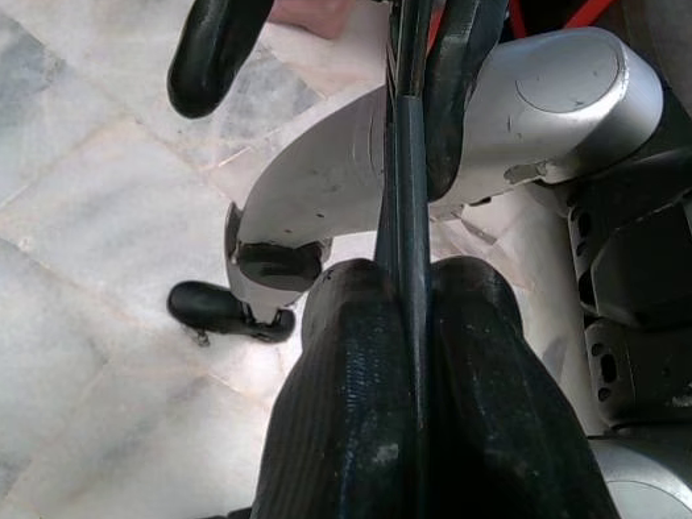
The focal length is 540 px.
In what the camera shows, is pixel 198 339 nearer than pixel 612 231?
No

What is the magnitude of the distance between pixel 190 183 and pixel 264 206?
1.520 feet

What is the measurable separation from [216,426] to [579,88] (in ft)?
2.101

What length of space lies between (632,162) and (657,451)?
138 millimetres

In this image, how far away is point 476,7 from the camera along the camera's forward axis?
0.492ft

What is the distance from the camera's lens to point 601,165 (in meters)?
0.273

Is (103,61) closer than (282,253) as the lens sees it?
No

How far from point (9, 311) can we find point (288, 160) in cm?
51.2

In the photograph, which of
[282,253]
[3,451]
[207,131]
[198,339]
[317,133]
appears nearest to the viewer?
[317,133]

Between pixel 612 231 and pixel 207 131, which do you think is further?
pixel 207 131

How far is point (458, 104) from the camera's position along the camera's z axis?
14.5 cm

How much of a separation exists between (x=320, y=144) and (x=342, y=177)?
3.1cm

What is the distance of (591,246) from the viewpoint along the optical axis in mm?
266

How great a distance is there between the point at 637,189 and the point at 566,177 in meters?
0.044

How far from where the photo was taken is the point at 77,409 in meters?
0.684

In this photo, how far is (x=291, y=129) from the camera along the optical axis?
96.9cm

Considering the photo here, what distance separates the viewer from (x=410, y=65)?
0.302 ft

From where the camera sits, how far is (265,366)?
791 millimetres

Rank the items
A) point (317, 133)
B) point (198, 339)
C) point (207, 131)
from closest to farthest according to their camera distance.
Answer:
point (317, 133), point (198, 339), point (207, 131)

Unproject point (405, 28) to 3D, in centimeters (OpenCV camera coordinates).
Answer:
(1.0, -4.0, 9.2)

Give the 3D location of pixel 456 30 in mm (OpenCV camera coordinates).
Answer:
(31, -64, 147)

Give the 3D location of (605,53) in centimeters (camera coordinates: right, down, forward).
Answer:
(13.2, -10.5, 26.4)

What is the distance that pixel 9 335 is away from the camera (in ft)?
2.245
